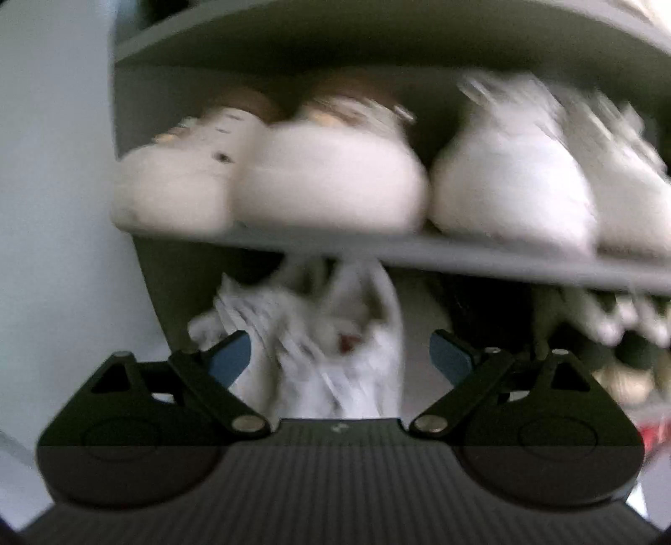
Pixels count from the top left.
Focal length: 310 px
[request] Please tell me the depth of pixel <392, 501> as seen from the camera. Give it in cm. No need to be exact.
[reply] It's 4 cm away.
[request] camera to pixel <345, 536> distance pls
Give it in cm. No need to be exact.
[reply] Pixel <345, 536> sits about 3 cm away.
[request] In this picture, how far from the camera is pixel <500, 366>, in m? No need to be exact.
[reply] About 0.08 m from the camera.
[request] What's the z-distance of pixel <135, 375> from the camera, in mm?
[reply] Maybe 71 mm.
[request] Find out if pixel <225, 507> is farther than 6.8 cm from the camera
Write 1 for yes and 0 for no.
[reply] 0
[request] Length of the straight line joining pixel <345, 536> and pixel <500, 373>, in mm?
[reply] About 64 mm, straight-line.
